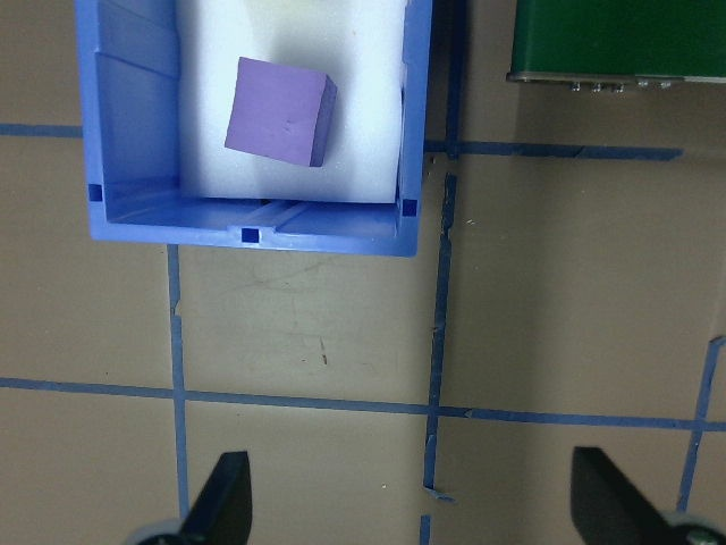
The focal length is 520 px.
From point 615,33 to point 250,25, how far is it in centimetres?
25.5

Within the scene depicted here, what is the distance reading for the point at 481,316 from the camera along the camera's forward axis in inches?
18.16

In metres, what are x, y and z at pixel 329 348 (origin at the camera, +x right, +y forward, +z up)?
(-0.035, 0.479, -0.068)

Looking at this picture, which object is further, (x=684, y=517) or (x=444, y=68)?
(x=684, y=517)

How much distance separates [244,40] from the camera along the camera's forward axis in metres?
0.393

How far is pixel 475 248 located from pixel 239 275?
209mm

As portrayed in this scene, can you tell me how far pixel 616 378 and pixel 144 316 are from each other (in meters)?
0.431

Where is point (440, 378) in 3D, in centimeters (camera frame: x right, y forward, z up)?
(6.7, 47.8, -9.6)

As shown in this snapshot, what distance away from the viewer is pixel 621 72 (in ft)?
1.131

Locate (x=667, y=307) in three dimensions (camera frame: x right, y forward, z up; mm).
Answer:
(256, 447, -29)

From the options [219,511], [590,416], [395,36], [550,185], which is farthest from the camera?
[590,416]

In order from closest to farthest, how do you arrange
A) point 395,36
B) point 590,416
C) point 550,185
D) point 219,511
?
point 219,511, point 395,36, point 550,185, point 590,416

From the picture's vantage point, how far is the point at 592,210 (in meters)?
0.433

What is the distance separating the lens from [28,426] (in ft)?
1.715

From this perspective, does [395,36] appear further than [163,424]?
No

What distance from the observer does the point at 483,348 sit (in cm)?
46.8

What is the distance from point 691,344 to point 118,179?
0.470 meters

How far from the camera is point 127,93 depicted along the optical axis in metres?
0.337

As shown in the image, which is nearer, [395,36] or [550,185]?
[395,36]

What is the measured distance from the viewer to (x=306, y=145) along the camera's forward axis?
34.6 centimetres

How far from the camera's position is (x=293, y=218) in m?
0.364

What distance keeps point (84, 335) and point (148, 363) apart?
65mm

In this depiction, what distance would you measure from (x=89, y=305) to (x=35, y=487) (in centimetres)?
21.6
